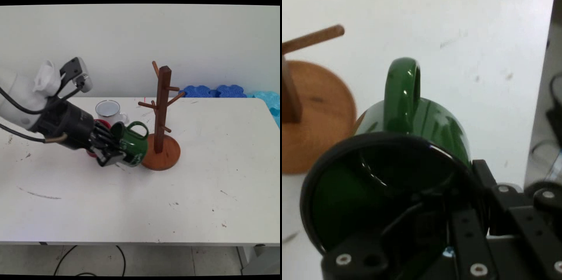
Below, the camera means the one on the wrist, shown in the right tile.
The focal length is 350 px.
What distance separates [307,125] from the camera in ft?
1.323

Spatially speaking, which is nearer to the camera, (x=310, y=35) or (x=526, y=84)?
(x=310, y=35)

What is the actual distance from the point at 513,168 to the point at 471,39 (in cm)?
20.0

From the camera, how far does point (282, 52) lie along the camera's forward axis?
0.937 ft

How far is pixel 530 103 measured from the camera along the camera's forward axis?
1.617 ft

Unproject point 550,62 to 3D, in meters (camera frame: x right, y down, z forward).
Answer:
(0.638, -0.387, 1.795)

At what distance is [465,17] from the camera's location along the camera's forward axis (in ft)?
1.749

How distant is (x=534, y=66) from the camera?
521mm

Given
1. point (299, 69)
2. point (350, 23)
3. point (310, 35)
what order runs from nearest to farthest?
point (310, 35) → point (299, 69) → point (350, 23)

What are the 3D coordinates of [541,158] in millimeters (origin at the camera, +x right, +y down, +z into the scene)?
(524, 81, 1568)

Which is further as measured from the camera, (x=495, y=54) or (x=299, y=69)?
(x=495, y=54)

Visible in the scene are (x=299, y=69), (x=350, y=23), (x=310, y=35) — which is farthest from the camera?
(x=350, y=23)

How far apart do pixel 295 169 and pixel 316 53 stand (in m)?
0.170

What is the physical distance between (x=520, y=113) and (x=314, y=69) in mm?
278

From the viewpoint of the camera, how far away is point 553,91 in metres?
1.728

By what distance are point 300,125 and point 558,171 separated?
1.377m

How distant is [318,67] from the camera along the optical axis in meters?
0.452

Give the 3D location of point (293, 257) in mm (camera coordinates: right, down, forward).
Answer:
(-130, 118, 356)

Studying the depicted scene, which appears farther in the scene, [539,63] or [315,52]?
[539,63]

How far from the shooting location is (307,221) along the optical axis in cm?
16.3

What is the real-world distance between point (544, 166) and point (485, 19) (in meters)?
1.145

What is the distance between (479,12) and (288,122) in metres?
0.330

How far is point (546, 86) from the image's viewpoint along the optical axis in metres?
1.730
